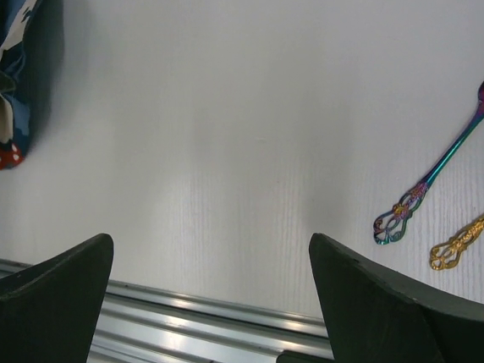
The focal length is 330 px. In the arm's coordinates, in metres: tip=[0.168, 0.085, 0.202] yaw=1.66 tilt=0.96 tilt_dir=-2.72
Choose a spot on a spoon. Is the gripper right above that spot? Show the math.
Spoon: at (390, 225)
Going straight down, the gripper lands at: (295, 216)
Gap right in the picture ≈ 0.084 m
Gap up in the picture ≈ -0.005 m
Picture right, in the arm's axes = (cos(yaw), sin(yaw)) = (cos(1.66), sin(1.66)) = (-0.089, 0.996)
Picture up, in the arm's axes = (-sin(yaw), cos(yaw)) = (-0.996, -0.089)
Move = gap right * picture right + gap up * picture up = 0.084 * (-0.089, 0.996) + (-0.005) * (-0.996, -0.089) = (-0.002, 0.084) m
Goal = tip + move = (0.168, 0.085) + (-0.002, 0.084) = (0.166, 0.169) m
Length of the move = sqrt((-0.002)^2 + 0.084^2) = 0.084 m
Lined up (within 0.02 m)? 0.084 >= 0.02, so no
